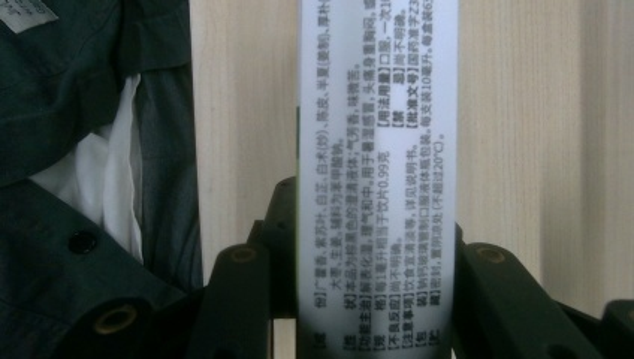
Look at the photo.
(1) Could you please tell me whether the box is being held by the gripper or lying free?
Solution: Held by the gripper
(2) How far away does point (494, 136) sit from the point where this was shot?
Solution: 6.0 inches
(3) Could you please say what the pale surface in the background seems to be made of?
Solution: Light wood or wood-effect laminate
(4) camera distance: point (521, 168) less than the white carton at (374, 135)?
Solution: no
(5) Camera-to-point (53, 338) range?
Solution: 7.9 inches
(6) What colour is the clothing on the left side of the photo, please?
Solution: The clothing is mostly dark green, with some white fabric showing.
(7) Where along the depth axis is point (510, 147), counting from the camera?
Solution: 6.1 inches
